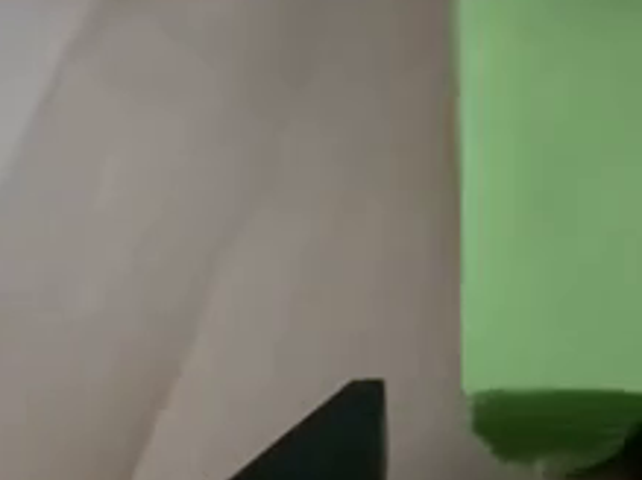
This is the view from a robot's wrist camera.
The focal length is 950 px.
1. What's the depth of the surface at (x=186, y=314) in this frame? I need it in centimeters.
14.0 centimetres
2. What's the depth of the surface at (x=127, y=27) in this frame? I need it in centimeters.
17.2 centimetres
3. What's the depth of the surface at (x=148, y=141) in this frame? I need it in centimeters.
15.8 centimetres
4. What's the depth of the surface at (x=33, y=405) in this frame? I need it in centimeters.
14.2 centimetres
